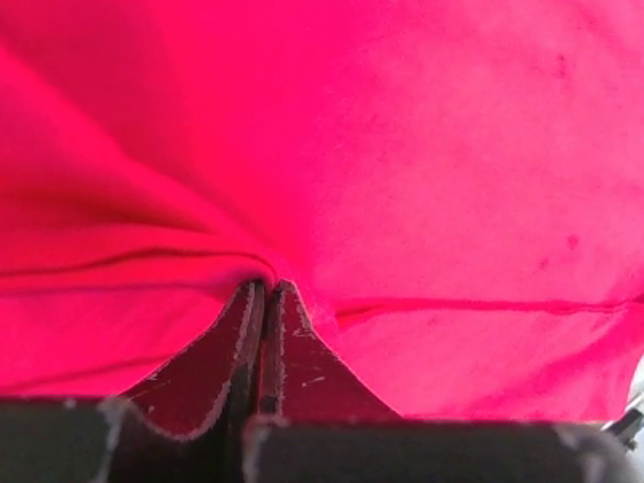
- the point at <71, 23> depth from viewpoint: 13.2 cm
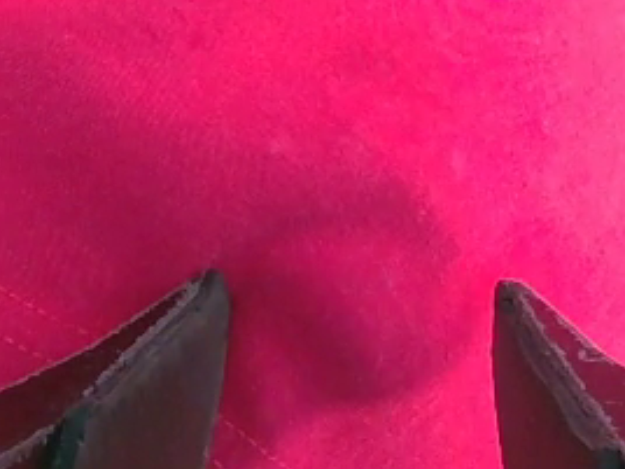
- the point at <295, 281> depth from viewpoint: 15.5 cm
